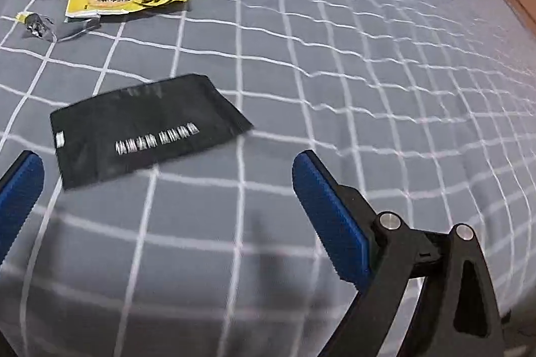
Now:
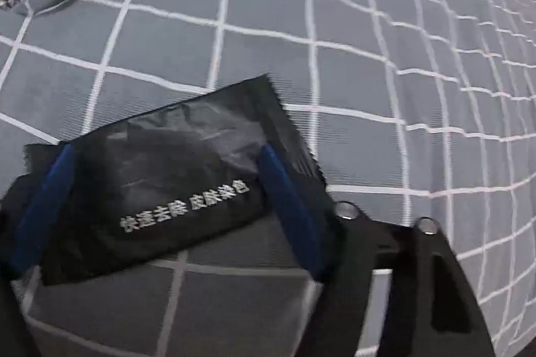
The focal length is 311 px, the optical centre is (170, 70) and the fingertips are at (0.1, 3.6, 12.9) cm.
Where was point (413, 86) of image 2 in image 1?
[321, 82]
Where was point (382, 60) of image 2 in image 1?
[292, 66]
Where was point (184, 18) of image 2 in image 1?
[154, 45]
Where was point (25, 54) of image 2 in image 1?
[52, 64]
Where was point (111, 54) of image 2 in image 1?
[108, 64]
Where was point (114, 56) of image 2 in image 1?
[111, 65]
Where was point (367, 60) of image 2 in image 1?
[280, 66]
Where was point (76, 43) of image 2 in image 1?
[86, 58]
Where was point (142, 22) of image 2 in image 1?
[128, 47]
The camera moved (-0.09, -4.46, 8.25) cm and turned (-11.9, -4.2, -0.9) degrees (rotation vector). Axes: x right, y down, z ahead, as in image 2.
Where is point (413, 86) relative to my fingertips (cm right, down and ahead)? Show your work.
Match in image 1: (321, 82)
Lens distortion: significant, but it mostly cancels in the depth
Without the rotation = (321, 82) rotated by (11.9, 4.2, 0.9) degrees = (353, 19)
Disparity in y = 19 − 86 = -67 px
Pixels from centre = 19 − 70 = -51 px
Depth = (focal length × move down − pixels from centre × move ahead) ÷ disparity = (311 × (-4.46) − (-51) × 8.25) ÷ (-67) = (-1387.06 − (-420.75)) ÷ (-67) = -966.31 ÷ (-67) = 14.4 cm
Right of the camera ≈ 14.5 cm
Down from the camera ≈ 1.0 cm
Offset = (right, down, depth) − fingertips = (14.5, 1.0, 14.4) − (0.1, 3.6, 12.9) = (14.4, -2.6, 1.5) cm
Between the fingers? no
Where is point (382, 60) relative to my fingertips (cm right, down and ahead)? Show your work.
Match in image 1: (292, 66)
Lens distortion: too large to triangulate
Depth ≈ 14.5 cm
Right of the camera ≈ 11.8 cm
Down from the camera ≈ -0.5 cm
Offset = (right, down, depth) − fingertips = (11.8, -0.5, 14.5) − (0.1, 3.6, 12.9) = (11.7, -4.1, 1.6) cm
Between the fingers? no
